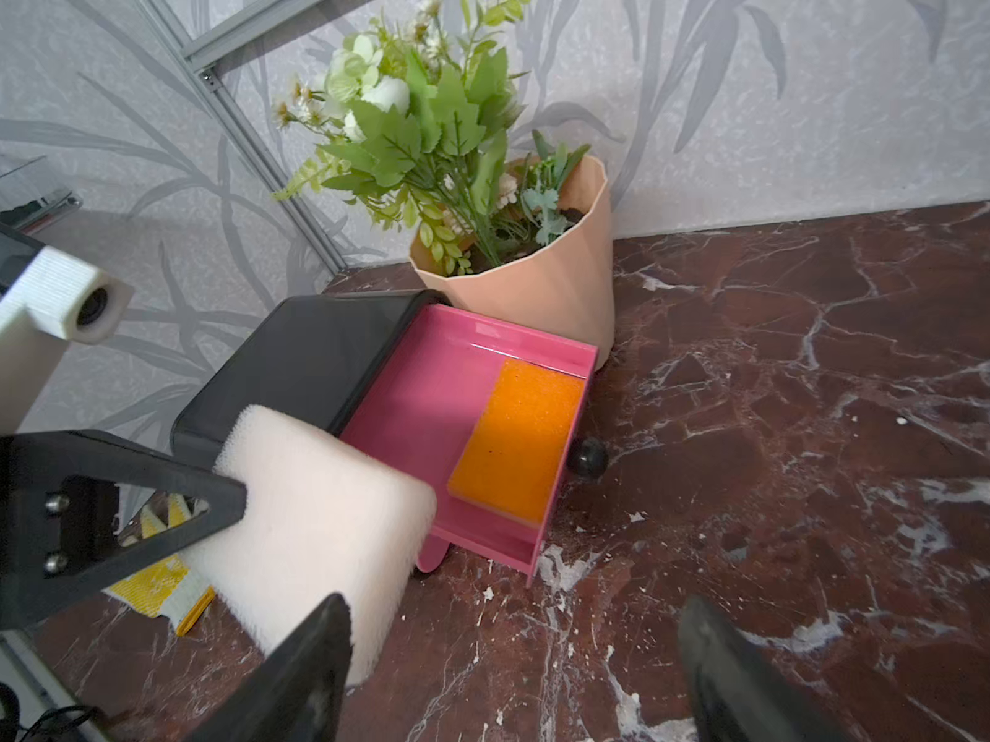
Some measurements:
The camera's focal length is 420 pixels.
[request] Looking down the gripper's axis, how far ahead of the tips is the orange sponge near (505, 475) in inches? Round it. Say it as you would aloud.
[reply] Seven inches.
